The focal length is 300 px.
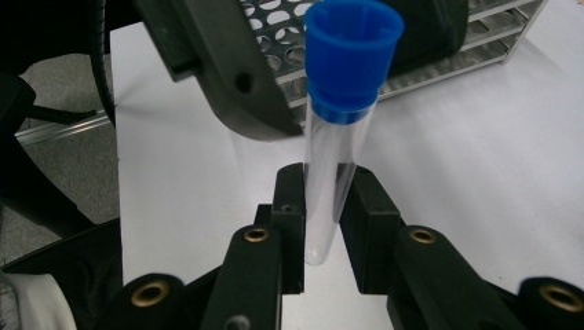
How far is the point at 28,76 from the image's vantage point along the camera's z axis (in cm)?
140.5

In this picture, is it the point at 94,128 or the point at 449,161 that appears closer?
the point at 449,161

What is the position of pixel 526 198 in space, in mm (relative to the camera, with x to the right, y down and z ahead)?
(177, 25, 223)

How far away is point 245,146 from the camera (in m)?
0.275

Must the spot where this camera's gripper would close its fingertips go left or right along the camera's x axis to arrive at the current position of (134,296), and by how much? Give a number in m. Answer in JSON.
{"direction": "left", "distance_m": 0.038}

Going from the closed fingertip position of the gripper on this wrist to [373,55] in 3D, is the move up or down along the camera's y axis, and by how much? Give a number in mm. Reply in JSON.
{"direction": "up", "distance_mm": 21}

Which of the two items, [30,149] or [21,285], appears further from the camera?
[30,149]

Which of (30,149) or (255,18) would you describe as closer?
(255,18)

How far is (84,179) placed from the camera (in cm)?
107.7

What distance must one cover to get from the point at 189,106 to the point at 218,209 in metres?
0.120

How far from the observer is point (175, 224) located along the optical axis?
24.6 centimetres

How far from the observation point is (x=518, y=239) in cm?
21.0

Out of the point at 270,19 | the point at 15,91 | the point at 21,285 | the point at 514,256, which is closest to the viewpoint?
the point at 514,256

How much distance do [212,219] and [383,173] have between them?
0.145 metres

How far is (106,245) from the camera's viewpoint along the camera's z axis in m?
0.375

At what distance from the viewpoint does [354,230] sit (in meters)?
0.083

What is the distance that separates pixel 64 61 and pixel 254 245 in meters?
1.823

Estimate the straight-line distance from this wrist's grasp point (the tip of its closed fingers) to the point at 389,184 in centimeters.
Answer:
14.6

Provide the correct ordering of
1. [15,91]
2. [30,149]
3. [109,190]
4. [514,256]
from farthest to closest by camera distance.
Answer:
[30,149]
[109,190]
[15,91]
[514,256]

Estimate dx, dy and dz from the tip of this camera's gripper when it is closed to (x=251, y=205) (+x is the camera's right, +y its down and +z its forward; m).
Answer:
(-0.042, 0.027, 0.134)

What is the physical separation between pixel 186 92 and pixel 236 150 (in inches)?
3.80

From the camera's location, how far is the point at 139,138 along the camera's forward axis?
29.3cm

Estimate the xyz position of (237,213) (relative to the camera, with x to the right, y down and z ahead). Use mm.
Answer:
(-44, 40, 245)

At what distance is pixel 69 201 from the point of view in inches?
18.08

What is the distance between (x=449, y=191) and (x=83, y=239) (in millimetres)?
463

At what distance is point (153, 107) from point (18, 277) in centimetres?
24.8

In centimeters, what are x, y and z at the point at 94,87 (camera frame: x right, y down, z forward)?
(-86.8, -34.2, 130.7)
